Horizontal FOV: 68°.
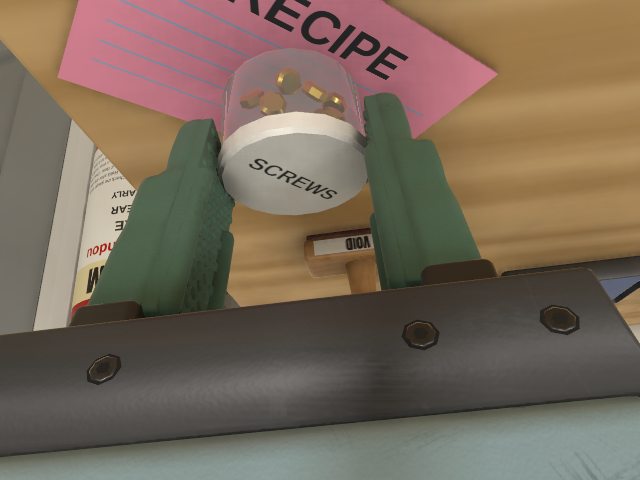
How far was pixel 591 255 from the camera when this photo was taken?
34.3 cm

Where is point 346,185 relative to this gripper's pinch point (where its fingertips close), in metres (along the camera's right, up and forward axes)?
(0.016, -0.013, -0.004)

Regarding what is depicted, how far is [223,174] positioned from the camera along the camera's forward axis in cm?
13.6

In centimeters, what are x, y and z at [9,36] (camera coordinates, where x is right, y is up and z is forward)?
(-9.2, 6.0, 14.0)

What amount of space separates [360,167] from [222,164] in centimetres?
3.9

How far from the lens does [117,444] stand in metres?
0.058

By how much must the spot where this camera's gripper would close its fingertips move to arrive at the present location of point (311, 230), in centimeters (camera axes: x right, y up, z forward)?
(0.3, -2.4, 12.0)

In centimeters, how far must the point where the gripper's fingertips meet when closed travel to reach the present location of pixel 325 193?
1.8

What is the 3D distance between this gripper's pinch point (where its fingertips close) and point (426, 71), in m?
0.054

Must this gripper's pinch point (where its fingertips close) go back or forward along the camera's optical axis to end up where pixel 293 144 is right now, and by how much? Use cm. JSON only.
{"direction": "back", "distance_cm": 2.4}

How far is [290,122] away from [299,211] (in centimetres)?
4.2

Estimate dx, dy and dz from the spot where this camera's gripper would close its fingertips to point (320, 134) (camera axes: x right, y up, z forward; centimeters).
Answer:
(0.8, -0.2, -2.7)

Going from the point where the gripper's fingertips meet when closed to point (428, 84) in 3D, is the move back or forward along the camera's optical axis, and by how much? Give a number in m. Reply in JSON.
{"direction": "forward", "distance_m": 0.019}

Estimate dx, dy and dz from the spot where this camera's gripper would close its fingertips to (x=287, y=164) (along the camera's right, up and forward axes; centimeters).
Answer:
(-0.1, -0.8, -1.6)

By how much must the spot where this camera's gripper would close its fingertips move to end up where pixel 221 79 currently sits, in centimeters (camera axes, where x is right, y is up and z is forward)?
(-2.5, 2.4, 0.9)

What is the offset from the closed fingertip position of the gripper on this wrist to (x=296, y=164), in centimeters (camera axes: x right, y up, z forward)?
(0.1, -0.8, -1.6)

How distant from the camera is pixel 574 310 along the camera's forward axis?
62 millimetres

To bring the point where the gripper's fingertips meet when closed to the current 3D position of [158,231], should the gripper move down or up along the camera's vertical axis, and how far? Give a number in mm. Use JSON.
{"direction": "down", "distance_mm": 28}

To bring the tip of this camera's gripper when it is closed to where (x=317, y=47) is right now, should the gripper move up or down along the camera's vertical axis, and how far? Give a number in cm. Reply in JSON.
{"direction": "up", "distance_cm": 3.1}

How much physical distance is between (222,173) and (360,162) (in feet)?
0.130
